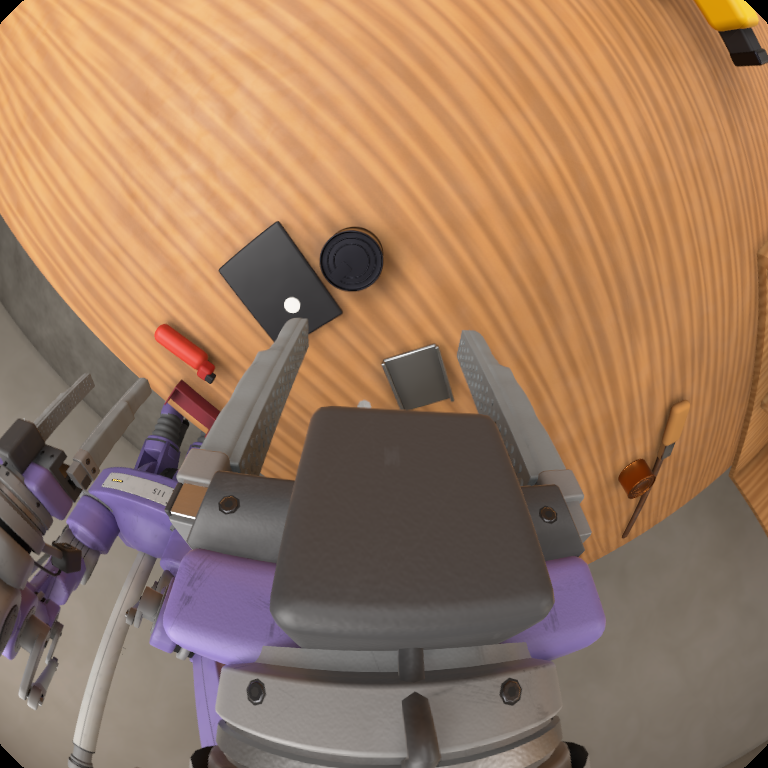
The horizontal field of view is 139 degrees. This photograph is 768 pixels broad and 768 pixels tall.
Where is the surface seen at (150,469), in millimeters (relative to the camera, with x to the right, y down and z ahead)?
(-657, 241, 703)

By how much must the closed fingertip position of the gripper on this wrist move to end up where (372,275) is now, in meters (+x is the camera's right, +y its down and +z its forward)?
(-0.013, -0.098, 0.178)

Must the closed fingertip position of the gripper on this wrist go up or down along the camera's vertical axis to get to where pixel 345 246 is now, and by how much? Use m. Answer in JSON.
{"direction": "up", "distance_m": 0.127}

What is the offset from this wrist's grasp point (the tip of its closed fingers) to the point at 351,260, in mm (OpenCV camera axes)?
(-37, -113, 168)

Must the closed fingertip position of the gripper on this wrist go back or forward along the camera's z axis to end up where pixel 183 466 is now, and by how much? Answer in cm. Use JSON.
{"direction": "back", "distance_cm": 9.7}

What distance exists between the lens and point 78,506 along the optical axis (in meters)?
0.506

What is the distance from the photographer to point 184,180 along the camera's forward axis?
0.297 m

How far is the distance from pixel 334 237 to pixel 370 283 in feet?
0.219

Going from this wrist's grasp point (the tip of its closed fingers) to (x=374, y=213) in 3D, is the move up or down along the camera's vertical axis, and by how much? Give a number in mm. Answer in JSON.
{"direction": "up", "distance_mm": 178}

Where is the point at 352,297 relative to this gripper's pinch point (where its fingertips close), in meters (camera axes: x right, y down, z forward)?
(-0.041, -0.088, 0.234)

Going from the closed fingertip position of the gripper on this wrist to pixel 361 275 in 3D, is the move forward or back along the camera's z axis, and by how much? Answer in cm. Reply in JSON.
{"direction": "forward", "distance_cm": 17.7}

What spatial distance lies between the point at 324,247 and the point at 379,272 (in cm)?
6.8

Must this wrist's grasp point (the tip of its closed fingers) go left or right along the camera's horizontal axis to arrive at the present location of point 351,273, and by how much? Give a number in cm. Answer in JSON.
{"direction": "left", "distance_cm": 3.7}

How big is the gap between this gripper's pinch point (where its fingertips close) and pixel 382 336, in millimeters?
270

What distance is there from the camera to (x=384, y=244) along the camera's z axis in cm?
36.2

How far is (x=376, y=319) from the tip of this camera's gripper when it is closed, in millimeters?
260

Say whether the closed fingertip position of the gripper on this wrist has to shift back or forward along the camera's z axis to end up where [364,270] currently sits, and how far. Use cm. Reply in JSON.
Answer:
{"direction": "forward", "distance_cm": 17.5}

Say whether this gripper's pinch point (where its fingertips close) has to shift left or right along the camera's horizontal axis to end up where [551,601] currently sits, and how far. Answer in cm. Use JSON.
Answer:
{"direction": "right", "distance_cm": 1.8}

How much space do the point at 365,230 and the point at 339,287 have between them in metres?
0.075

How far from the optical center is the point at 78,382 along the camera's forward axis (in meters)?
0.218
